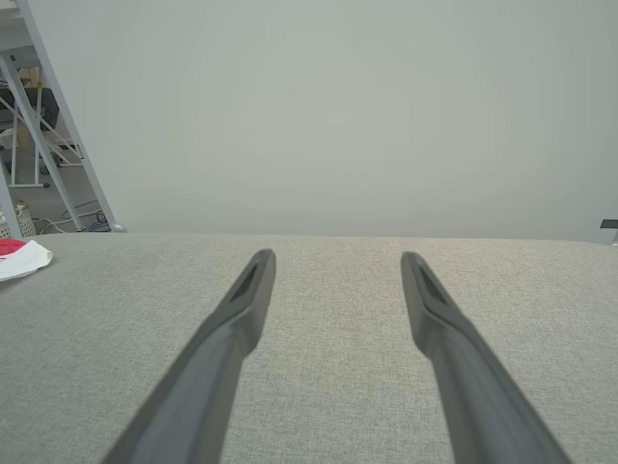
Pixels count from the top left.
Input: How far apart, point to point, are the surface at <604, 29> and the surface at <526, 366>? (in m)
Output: roughly 0.544 m
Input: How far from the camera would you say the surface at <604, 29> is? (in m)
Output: roughly 0.438 m
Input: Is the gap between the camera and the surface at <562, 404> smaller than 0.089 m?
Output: no
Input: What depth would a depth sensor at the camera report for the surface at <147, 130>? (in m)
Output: roughly 0.704 m
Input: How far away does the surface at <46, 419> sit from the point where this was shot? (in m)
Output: roughly 0.248 m
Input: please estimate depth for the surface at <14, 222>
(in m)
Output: roughly 1.142 m
